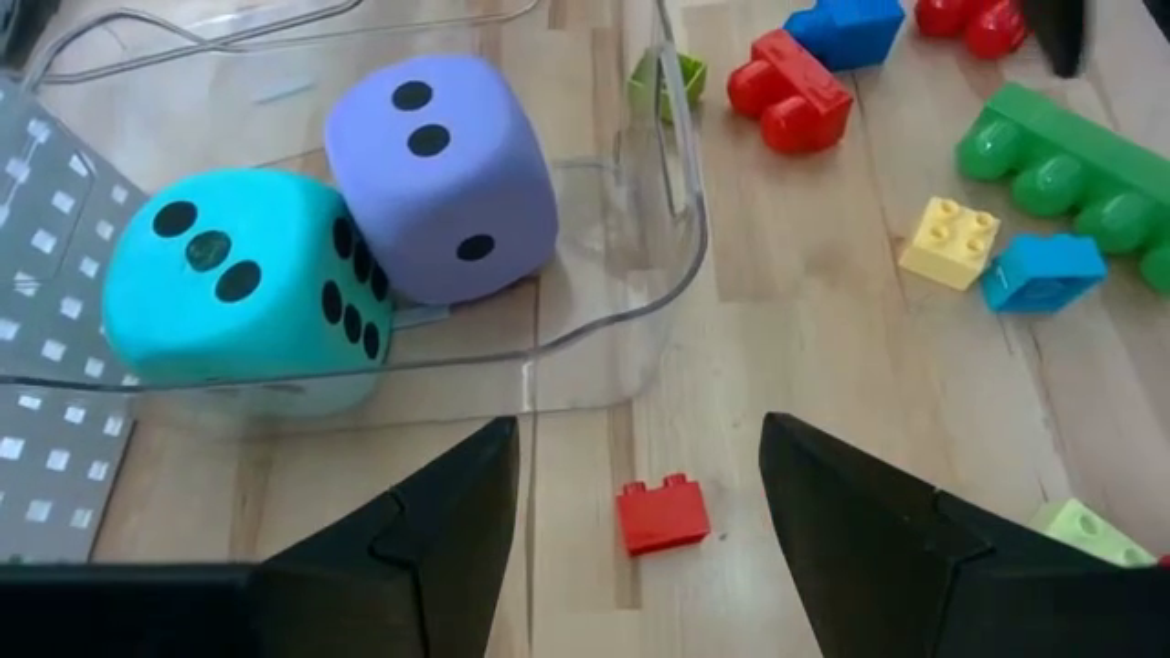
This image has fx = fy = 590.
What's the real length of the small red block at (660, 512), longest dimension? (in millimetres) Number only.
31
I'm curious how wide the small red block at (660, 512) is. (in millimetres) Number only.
21
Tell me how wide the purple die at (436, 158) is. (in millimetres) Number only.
78
